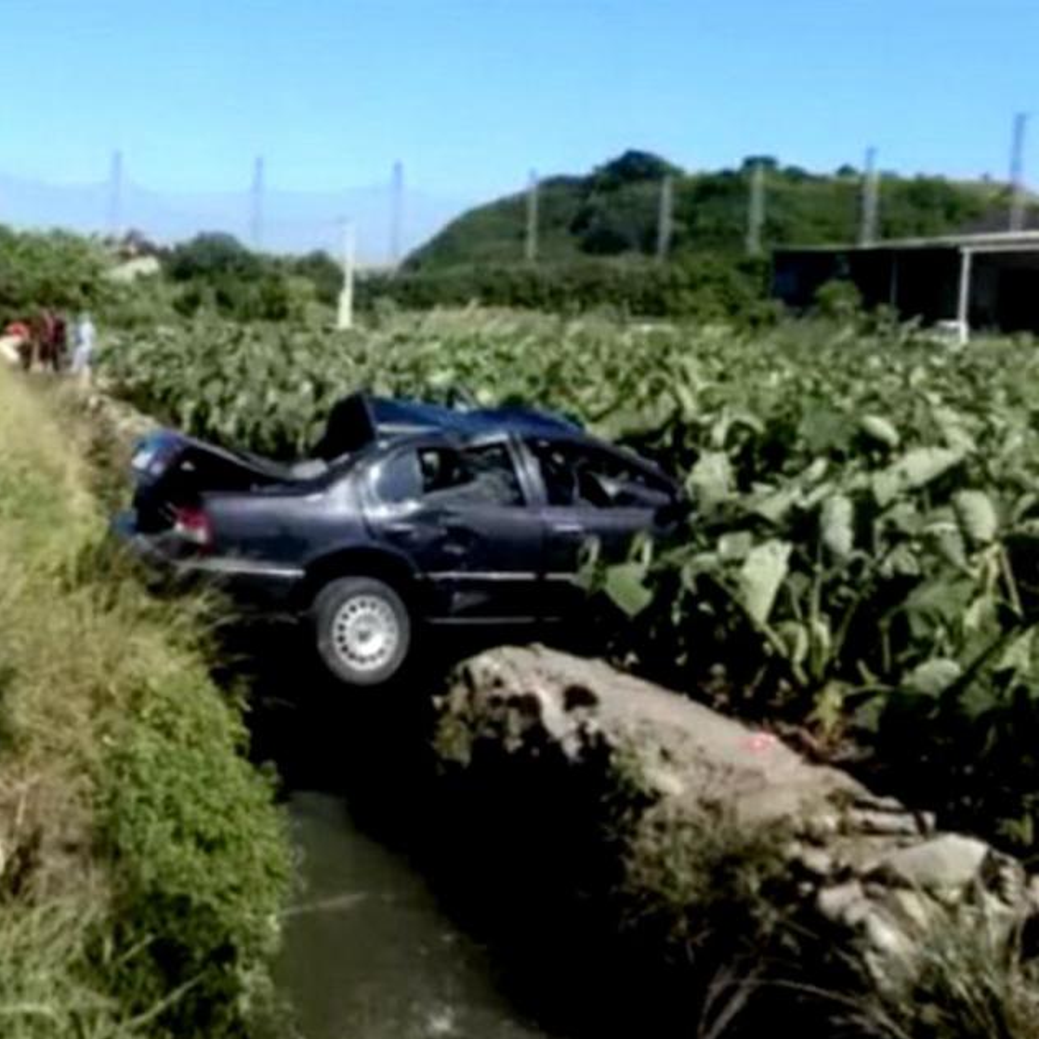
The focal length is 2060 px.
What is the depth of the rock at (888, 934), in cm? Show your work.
Opposite edges: (865, 915), (906, 958)
Actual size ~ 20.1 cm
Apparent size = sqrt((906 - 865)**2 + (958 - 915)**2) = 59 px
Distance = focal length * actual size / apparent size = 2060 * 20.1 / 59 = 701.8 cm
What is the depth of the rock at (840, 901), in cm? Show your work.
Opposite edges: (815, 902), (866, 902)
Actual size ~ 18.0 cm
Apparent size = 866 - 815 = 51 px
Distance = focal length * actual size / apparent size = 2060 * 18.0 / 51 = 727.1 cm
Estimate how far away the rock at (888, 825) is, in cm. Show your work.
Opposite edges: (846, 821), (919, 826)
Actual size ~ 28.3 cm
Apparent size = sqrt((919 - 846)**2 + (826 - 821)**2) = 73 px
Distance = focal length * actual size / apparent size = 2060 * 28.3 / 73 = 798.6 cm
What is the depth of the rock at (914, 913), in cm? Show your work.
Opposite edges: (891, 890), (931, 923)
Actual size ~ 17.7 cm
Apparent size = sqrt((931 - 891)**2 + (923 - 890)**2) = 52 px
Distance = focal length * actual size / apparent size = 2060 * 17.7 / 52 = 701.2 cm
